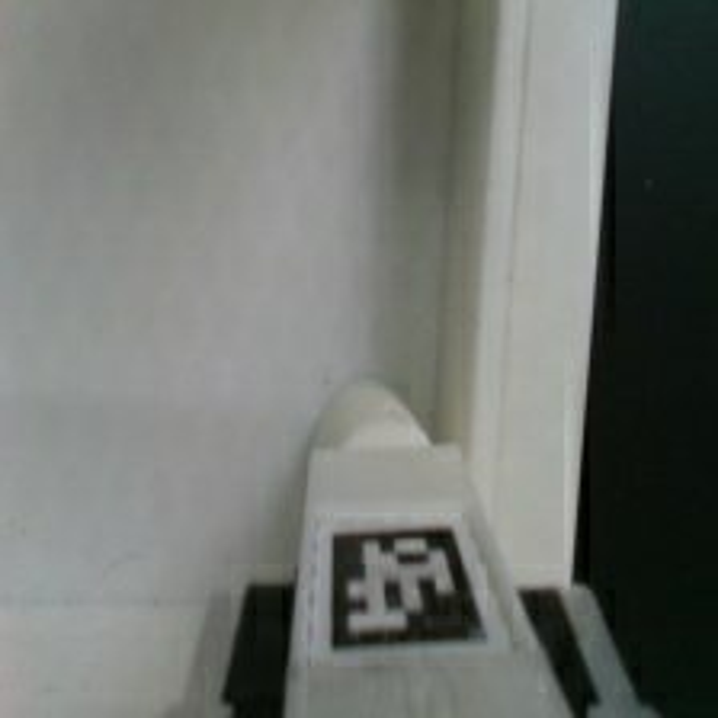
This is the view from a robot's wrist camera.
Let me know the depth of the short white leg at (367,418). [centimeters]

12.0cm

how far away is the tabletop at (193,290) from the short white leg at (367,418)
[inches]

1.9in

